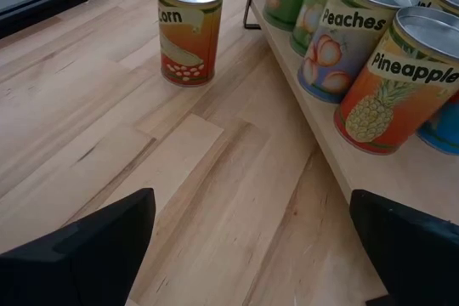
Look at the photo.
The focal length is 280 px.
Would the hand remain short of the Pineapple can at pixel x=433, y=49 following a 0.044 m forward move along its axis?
yes
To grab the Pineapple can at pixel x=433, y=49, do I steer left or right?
right
